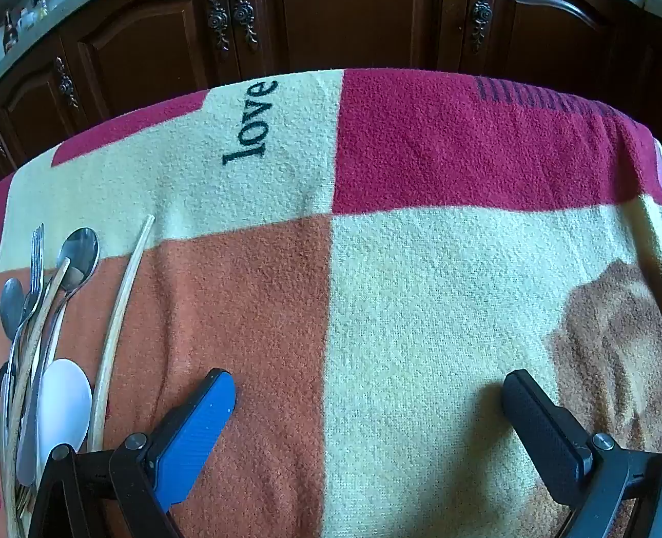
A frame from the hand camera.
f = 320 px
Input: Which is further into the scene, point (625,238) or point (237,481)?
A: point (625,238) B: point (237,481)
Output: A
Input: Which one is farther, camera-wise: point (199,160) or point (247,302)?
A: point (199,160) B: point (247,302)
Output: A
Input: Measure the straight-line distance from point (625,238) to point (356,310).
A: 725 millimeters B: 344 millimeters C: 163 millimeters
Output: C
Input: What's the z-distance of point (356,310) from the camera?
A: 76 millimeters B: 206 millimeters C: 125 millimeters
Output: C
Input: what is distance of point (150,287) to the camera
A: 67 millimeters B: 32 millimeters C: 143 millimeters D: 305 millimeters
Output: C
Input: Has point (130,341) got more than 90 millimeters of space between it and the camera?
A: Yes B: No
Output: A
